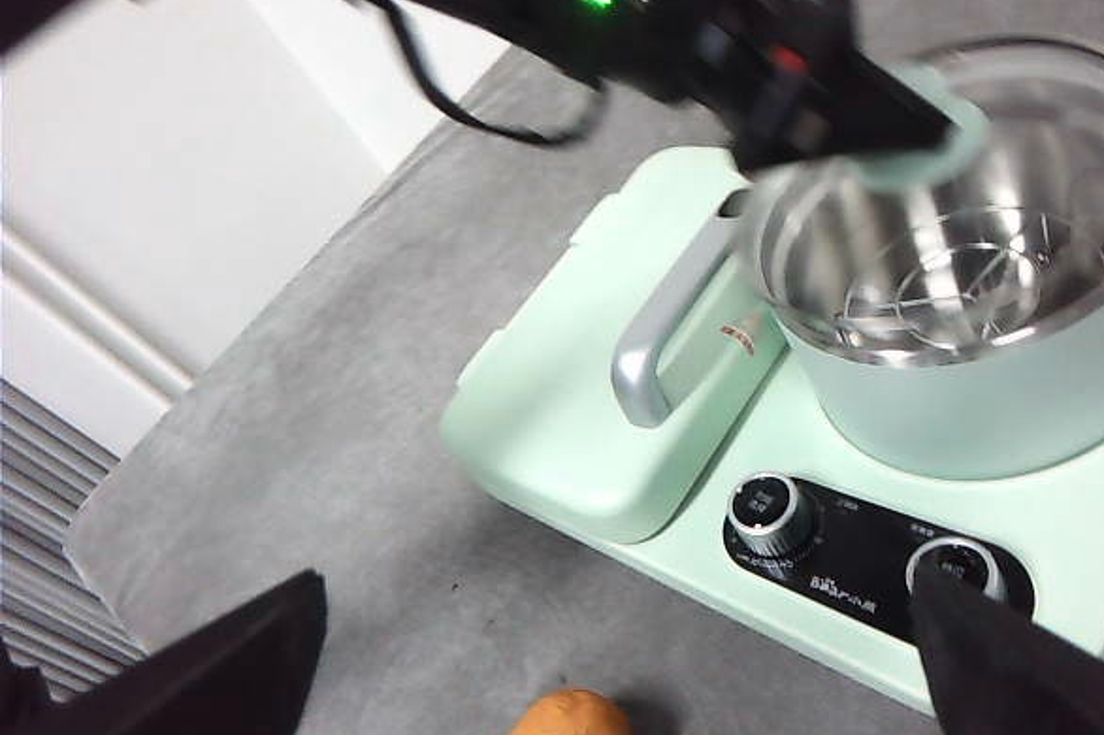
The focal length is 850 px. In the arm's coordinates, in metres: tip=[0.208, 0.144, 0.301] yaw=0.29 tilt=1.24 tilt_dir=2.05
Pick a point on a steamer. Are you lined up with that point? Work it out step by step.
Steamer: at (999, 375)
Spot straight below the gripper: below the picture
Error right in the picture ≈ 0.073 m
Error up in the picture ≈ 0.155 m
Picture right, in the arm's axes = (cos(yaw), sin(yaw)) = (cos(0.29), sin(0.29)) = (0.958, 0.286)
Picture up, in the arm's axes = (-sin(yaw), cos(yaw)) = (-0.286, 0.958)
Move = error right × picture right + error up × picture up = 0.073 × (0.958, 0.286) + 0.155 × (-0.286, 0.958) = (0.026, 0.169) m
New position = tip + move = (0.208, 0.144) + (0.026, 0.169) = (0.234, 0.313) m
Distance to move = √(0.026² + 0.169²) = 0.171 m
Lined up (within 0.02 m)? 0.171 ≥ 0.02, so no
